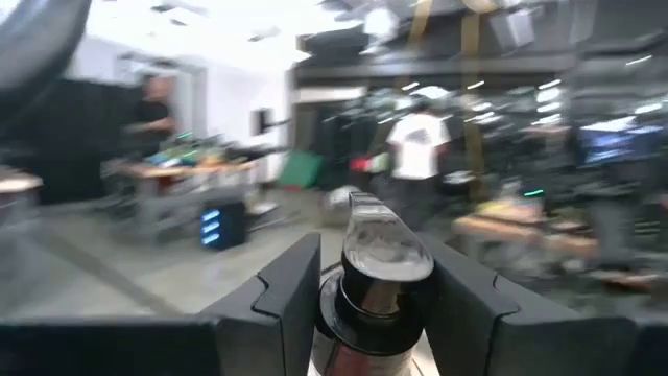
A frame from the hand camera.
the point at (64, 250) observed depth: 3.09 m
nearer to lens (the point at (186, 24) / the point at (236, 210)): the point at (236, 210)
the point at (315, 120) range from camera: 5.38 m
estimated 3D distance, the point at (236, 210) to the point at (315, 120): 2.47 m
camera depth of the point at (546, 90): 3.92 m
range to the point at (459, 146): 4.41 m
the point at (636, 22) camera depth: 3.43 m
the point at (636, 22) distance from the point at (459, 146): 2.10 m
